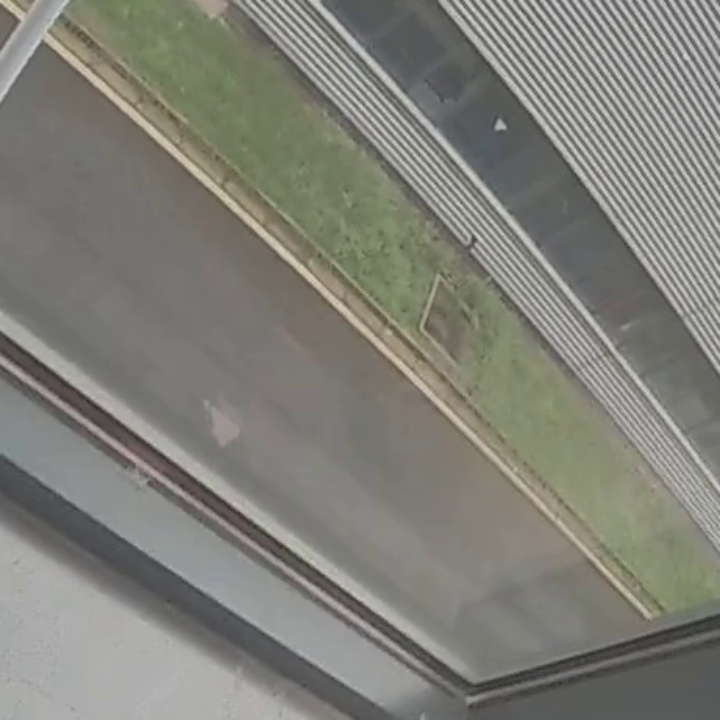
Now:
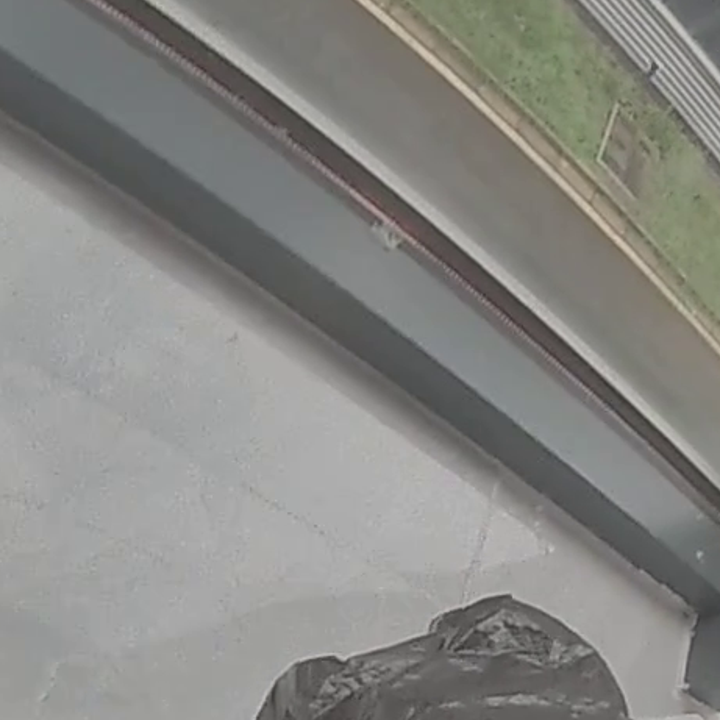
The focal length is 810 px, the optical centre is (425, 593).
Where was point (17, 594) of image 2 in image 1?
out of view
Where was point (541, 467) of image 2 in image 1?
[276, 654]
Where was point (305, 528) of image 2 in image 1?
[74, 712]
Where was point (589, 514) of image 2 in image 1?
[323, 689]
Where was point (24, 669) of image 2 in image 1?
out of view
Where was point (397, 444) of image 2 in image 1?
[152, 641]
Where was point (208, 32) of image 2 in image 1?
out of view
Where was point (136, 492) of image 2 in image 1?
out of view
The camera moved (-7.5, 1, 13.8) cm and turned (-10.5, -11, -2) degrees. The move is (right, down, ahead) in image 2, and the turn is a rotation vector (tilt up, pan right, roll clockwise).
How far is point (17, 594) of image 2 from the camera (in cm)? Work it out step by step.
Same point in image 1: out of view, so can't triangulate
Estimated depth ~ 36.9 cm
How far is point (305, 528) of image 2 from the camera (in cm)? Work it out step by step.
Same point in image 1: (74, 712)
Lens distortion: too large to triangulate
Estimated depth ~ 47.1 cm
